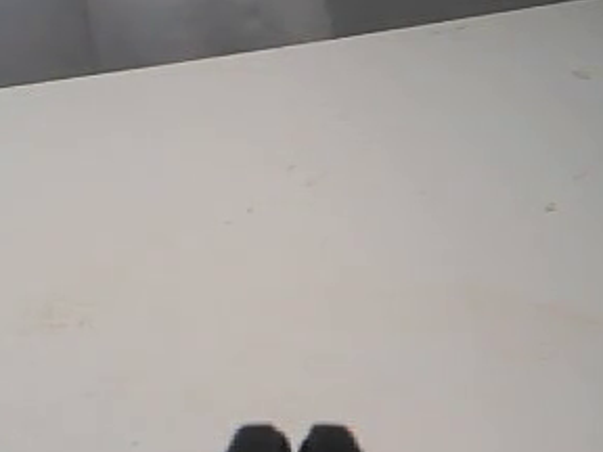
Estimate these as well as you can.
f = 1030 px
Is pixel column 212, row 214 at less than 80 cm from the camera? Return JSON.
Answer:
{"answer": true}
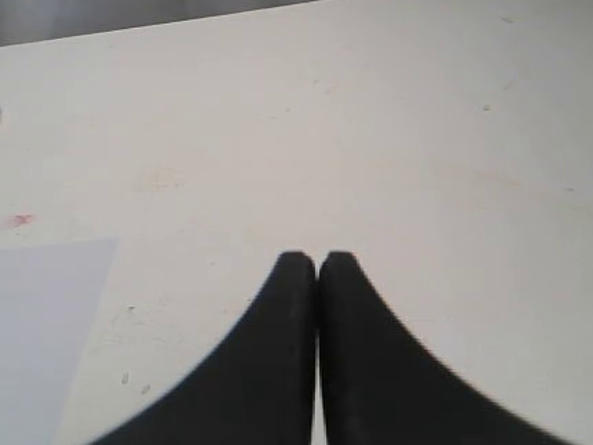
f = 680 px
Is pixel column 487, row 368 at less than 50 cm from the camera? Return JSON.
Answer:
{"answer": true}
